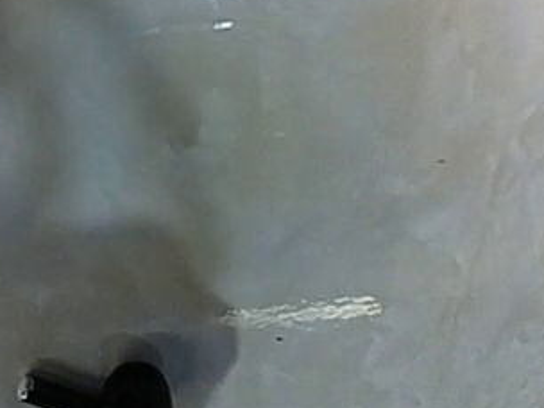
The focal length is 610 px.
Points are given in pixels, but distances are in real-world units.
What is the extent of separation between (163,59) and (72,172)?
0.083 ft

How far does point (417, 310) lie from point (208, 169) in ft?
0.209

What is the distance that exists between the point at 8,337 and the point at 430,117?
9.5cm

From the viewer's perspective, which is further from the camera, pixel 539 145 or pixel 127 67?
pixel 539 145

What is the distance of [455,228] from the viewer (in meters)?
0.134

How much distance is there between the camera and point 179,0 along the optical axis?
0.314 ft

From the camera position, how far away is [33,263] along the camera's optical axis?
0.352ft

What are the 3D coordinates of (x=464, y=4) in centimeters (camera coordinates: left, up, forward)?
(-3.8, 3.8, 11.2)

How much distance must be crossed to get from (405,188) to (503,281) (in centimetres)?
4.4

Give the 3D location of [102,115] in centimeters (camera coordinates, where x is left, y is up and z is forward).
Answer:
(2.9, 1.5, 10.0)

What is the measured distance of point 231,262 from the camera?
0.120 meters

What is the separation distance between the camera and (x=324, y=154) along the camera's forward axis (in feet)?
0.380

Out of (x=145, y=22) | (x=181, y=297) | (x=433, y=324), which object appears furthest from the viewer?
(x=433, y=324)

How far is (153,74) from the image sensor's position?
0.100m

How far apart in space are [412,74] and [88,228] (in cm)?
6.8

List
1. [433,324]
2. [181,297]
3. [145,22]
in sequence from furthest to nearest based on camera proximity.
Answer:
[433,324]
[181,297]
[145,22]

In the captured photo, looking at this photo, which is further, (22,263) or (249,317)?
(249,317)

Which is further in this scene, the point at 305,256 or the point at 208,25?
the point at 305,256

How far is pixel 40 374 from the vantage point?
0.118m

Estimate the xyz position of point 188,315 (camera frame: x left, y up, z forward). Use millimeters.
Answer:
(17, -23, 122)

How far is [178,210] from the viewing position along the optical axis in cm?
11.1

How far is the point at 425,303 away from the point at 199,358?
0.054 m

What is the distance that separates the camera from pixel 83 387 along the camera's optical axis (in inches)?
4.82
